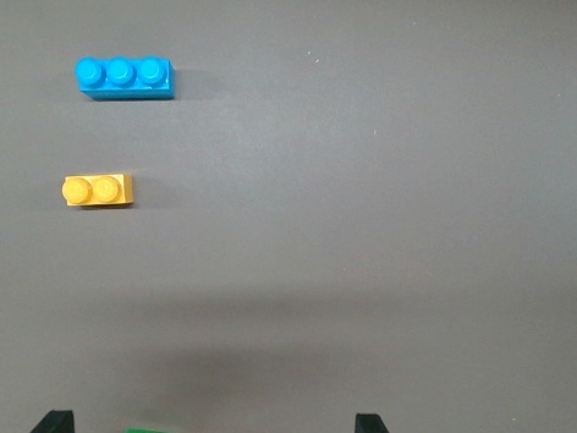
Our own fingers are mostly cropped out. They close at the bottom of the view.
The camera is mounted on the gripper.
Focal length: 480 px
<question>What lateral correction lines the TCP up with the blue brick in centimeters? No need to be exact.</question>
<answer>12 cm left</answer>
<question>How far ahead, along the approach direction, is the blue brick from the gripper fingers in centimeters? No need to be exact.</question>
<answer>Around 33 cm</answer>
<question>Would you say the yellow block is less than 20 cm from the gripper's fingertips? True or false?</question>
<answer>False</answer>
<question>In the wrist image, what vertical offset does the blue brick have from the end effector's pointing axis in centimeters? No need to be exact.</question>
<answer>20 cm up</answer>
